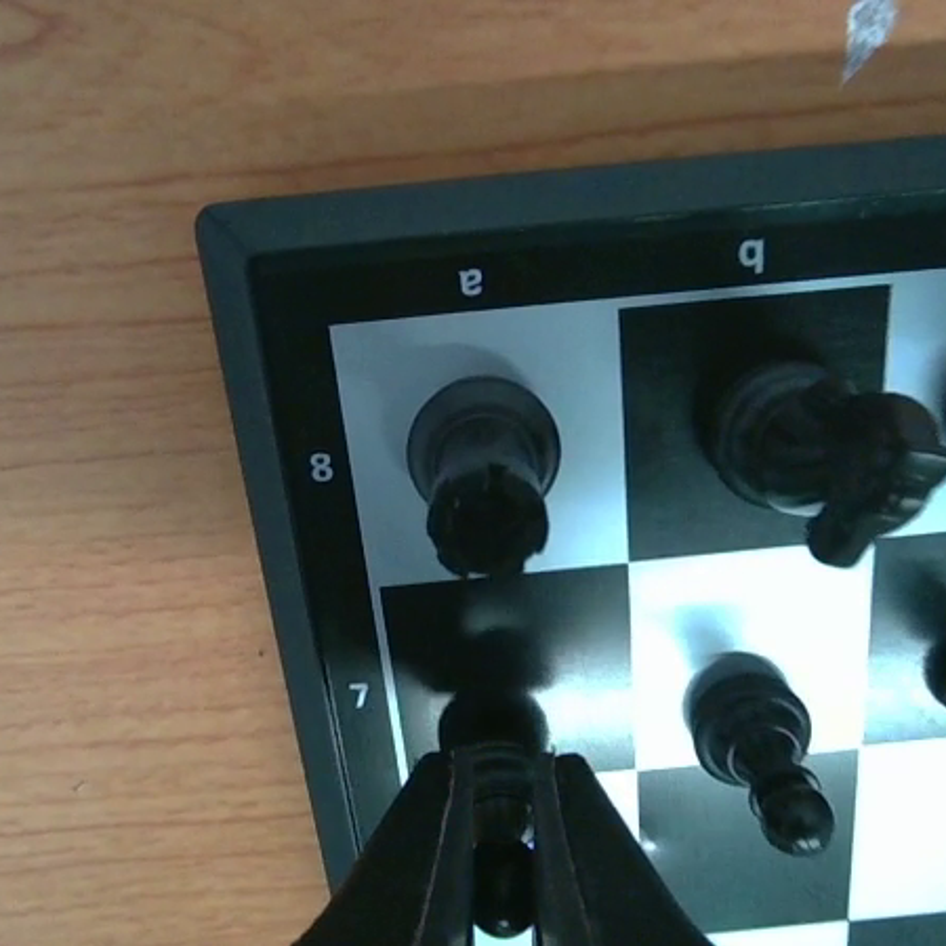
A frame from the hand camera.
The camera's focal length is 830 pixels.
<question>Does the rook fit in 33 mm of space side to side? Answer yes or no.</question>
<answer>Yes</answer>
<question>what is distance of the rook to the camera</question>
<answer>The estimated depth of the rook from the camera is 71 mm.</answer>
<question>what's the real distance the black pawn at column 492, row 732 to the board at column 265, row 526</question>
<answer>The 3D distance between the black pawn and the board comes to 40 mm.</answer>
